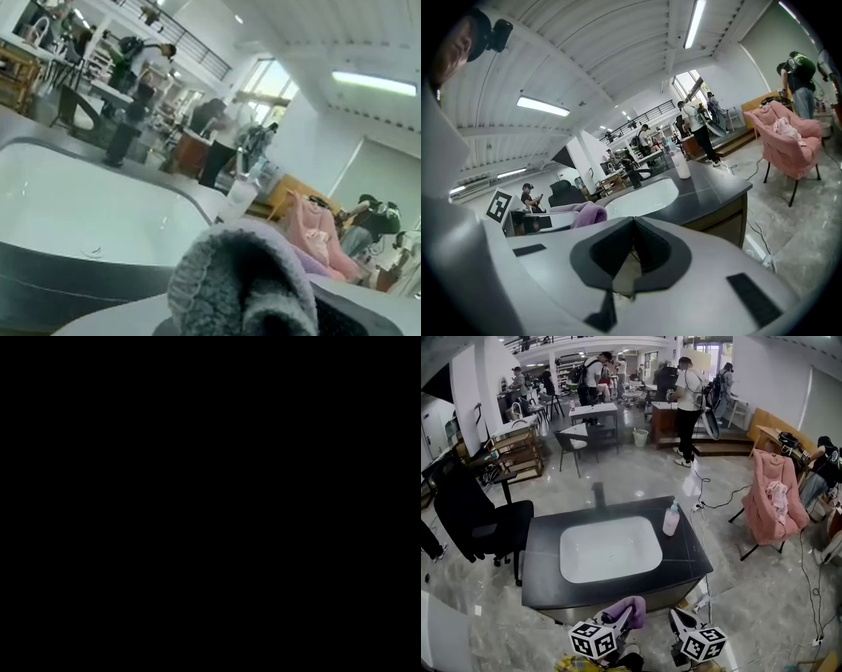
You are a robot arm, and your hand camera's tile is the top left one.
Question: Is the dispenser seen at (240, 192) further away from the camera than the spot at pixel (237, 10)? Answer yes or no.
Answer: No.

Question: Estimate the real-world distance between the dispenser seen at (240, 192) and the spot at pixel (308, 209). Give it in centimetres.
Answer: A string stretched from the dispenser seen at (240, 192) to the spot at pixel (308, 209) would measure 143 centimetres.

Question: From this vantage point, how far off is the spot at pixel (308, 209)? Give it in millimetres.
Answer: From the viewpoint of this photo, the spot at pixel (308, 209) is 1612 millimetres away.

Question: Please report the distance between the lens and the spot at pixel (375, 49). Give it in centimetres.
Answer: The camera sees the spot at pixel (375, 49) at a depth of 158 centimetres.

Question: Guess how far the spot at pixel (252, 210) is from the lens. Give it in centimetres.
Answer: Relative to the camera, the spot at pixel (252, 210) sits at a depth of 350 centimetres.

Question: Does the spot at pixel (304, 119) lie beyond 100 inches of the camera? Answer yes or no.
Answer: Yes.

